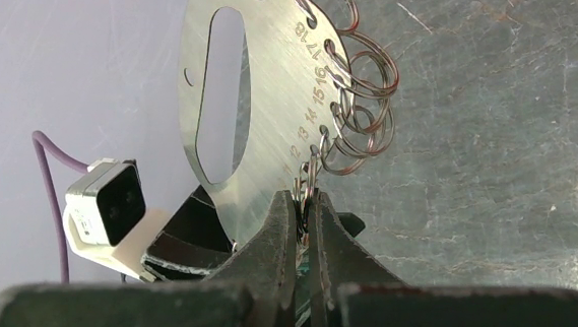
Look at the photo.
The z-distance from the camera to the spot at x=58, y=245 is 27.6 inches.
Seen from the camera, the spot at x=174, y=94 lies further off than the spot at x=272, y=104 by about 25.1 inches.
distance from the spot at x=423, y=113 to the spot at x=174, y=94 is roughly 18.5 inches
The estimated depth of the spot at x=287, y=270 from the camera is 3.3 inches.
The estimated depth of the spot at x=521, y=162 from the camera is 15.1 inches.
The image puts the spot at x=277, y=102 at a depth of 5.4 inches.
The spot at x=423, y=113 sits 18.5 inches from the camera.
